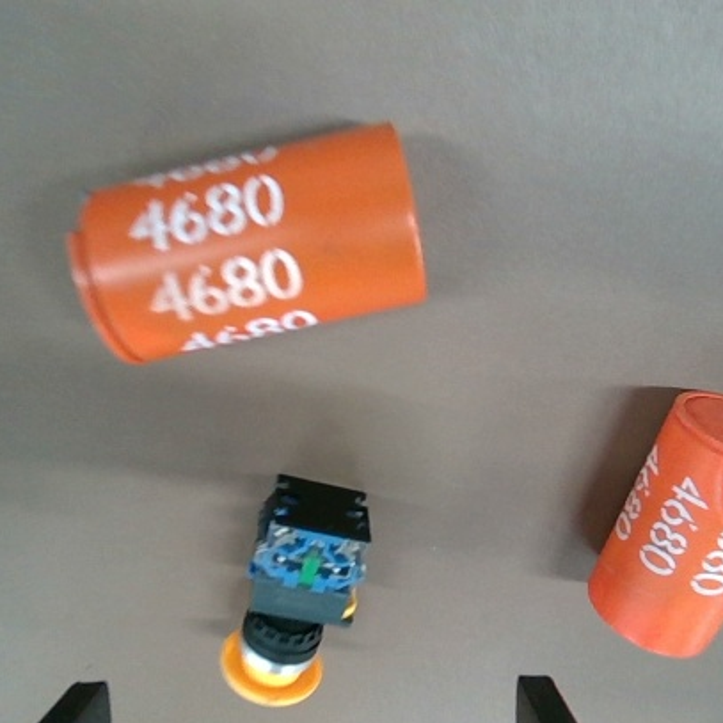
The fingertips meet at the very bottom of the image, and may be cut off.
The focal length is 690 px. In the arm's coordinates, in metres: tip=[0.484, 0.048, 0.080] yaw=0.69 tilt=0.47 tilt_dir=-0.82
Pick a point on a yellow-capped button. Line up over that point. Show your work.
Yellow-capped button: pixel (297, 583)
Where the gripper would land: (320, 514)
Error right in the image: about -0.008 m
Error up in the image: about -0.022 m
Image right, in the arm's axes = (cos(yaw), sin(yaw)) = (cos(0.69), sin(0.69)) = (0.771, 0.637)
Image up, in the arm's axes = (-sin(yaw), cos(yaw)) = (-0.637, 0.771)
Move = error right * image right + error up * image up = -0.008 * (0.771, 0.637) + (-0.022) * (-0.637, 0.771) = (0.008, -0.022) m
Goal = tip + move = (0.484, 0.048) + (0.008, -0.022) = (0.492, 0.026) m
Distance to move = sqrt(0.008^2 + (-0.022)^2) = 0.023 m
Lined up to begin with (within 0.02 m)? 0.023 >= 0.02, so no
